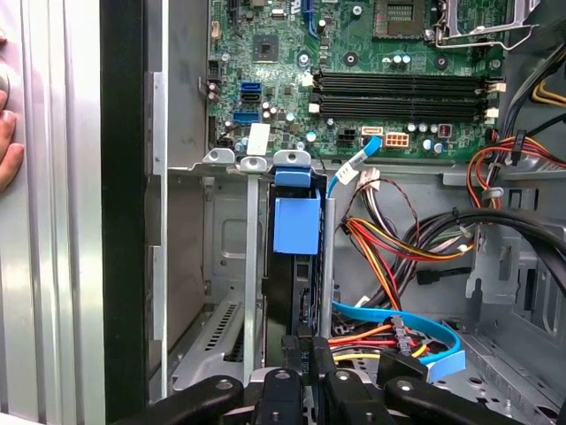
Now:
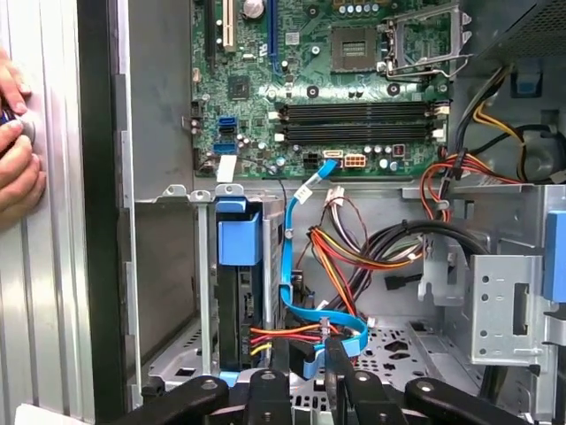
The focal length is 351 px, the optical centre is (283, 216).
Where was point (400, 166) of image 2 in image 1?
[444, 148]
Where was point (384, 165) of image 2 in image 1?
[427, 146]
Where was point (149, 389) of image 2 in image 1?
hidden
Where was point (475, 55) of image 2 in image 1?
[542, 26]
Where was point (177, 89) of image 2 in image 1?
[195, 44]
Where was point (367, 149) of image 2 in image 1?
[411, 127]
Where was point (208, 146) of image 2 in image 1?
[225, 115]
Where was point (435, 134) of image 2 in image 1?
[489, 113]
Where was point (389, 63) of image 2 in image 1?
[439, 31]
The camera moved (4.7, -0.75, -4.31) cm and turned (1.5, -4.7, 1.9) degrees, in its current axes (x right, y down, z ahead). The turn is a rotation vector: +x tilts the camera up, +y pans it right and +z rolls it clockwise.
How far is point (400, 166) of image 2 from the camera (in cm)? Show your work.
Same point in image 1: (444, 148)
Lens distortion: small
Corrected for the turn = (444, 148) rotated by (-1.5, 4.7, -1.9) degrees = (477, 149)
Shift in x = 477 - 400 = 77 px
Pixels from centre = 477 - 283 = 194 px
Depth = (focal length × move right - pixels from centre × move ahead) / shift = (351 × 4.7 - 194 × (-4.31)) / 77 = (1649.7 - (-836.14)) / 77 = 2485.84 / 77 = 32.3 cm
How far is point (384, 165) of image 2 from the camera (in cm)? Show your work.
Same point in image 1: (427, 146)
Lens distortion: small
Corrected for the turn = (427, 146) rotated by (-1.5, 4.7, -1.9) degrees = (459, 148)
Shift in x = 459 - 384 = 75 px
Pixels from centre = 459 - 283 = 176 px
Depth = (focal length × move right - pixels from centre × move ahead) / shift = (351 × 4.7 - 176 × (-4.31)) / 75 = (1649.7 - (-758.56)) / 75 = 2408.26 / 75 = 32.1 cm
